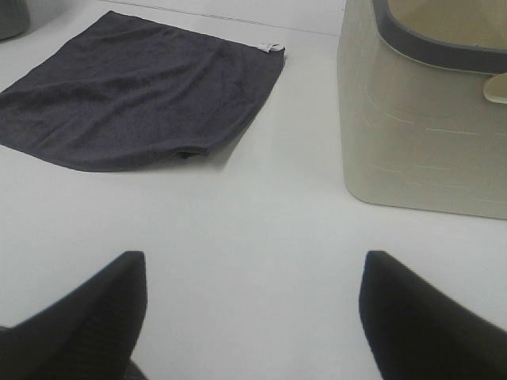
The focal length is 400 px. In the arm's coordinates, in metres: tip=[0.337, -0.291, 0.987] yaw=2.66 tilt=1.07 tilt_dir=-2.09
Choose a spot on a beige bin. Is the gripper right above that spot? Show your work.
Beige bin: at (423, 90)
Spot straight below the gripper: below the image
Error right in the image ≈ 0.145 m
Error up in the image ≈ 0.203 m
Image right, in the arm's axes = (cos(yaw), sin(yaw)) = (cos(2.66), sin(2.66)) = (-0.886, 0.463)
Image up, in the arm's axes = (-sin(yaw), cos(yaw)) = (-0.463, -0.886)
Move = error right × image right + error up × image up = 0.145 × (-0.886, 0.463) + 0.203 × (-0.463, -0.886) = (-0.222, -0.113) m
New position = tip + move = (0.337, -0.291) + (-0.222, -0.113) = (0.115, -0.404) m
Length of the move = √((-0.222)² + (-0.113)²) = 0.249 m
Lined up (within 0.02 m)? 0.249 ≥ 0.02, so no
